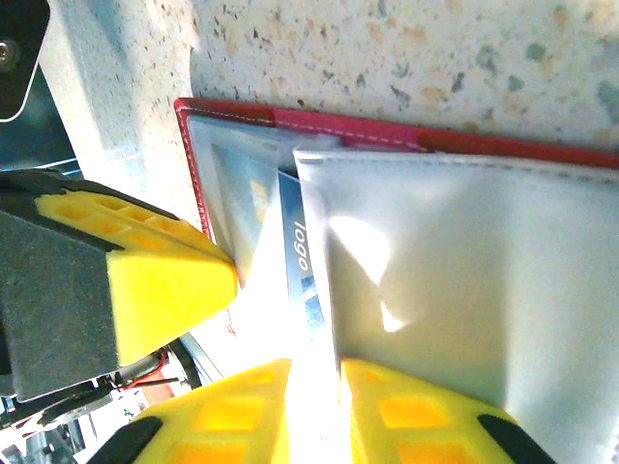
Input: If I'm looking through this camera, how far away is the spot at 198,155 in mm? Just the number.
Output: 125
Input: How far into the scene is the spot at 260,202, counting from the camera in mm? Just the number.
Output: 104
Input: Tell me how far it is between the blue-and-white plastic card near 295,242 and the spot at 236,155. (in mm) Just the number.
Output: 30
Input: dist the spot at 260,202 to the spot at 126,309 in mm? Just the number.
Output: 47
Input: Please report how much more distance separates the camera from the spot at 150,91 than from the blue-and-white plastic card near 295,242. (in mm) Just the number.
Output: 65
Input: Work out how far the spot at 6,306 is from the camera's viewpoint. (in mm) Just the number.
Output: 102
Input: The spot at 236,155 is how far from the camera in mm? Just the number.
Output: 105
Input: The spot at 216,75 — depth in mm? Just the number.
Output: 109
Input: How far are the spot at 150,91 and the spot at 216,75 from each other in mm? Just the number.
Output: 70
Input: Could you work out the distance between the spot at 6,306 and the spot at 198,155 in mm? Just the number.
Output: 69
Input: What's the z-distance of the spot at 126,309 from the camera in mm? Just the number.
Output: 104
